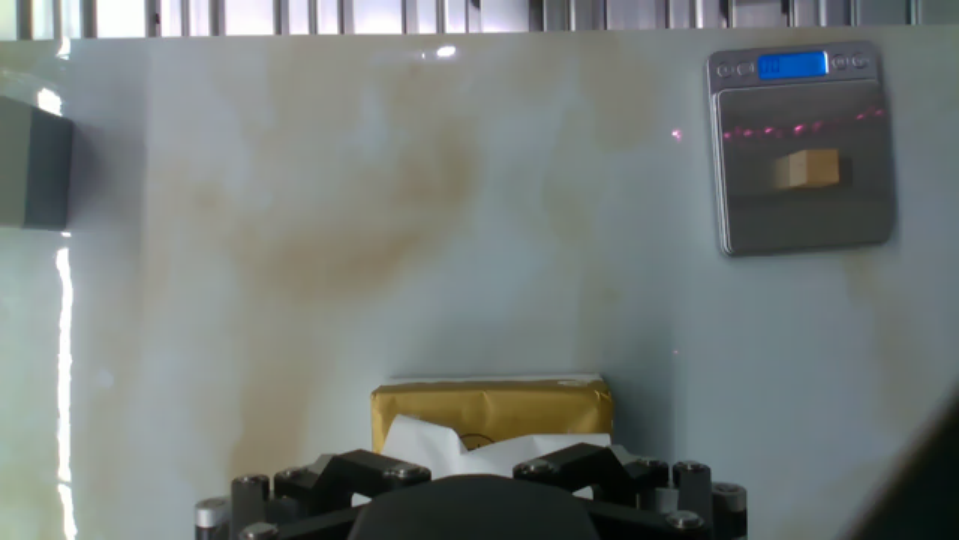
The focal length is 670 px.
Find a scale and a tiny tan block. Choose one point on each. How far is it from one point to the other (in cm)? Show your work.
Scale: pixel (797, 96), depth ≈ 40.8 cm
Tiny tan block: pixel (806, 170), depth ≈ 38.5 cm
Gap across the image ≈ 4.7 cm
Depth gap = 40.8 - 38.5 = 2.3 cm
Total distance = √(gap across the image² + depth gap²) = √(4.7² + 2.3²) = 5.2 cm
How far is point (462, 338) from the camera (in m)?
0.416
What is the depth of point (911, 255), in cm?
42.1
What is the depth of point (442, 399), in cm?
37.1
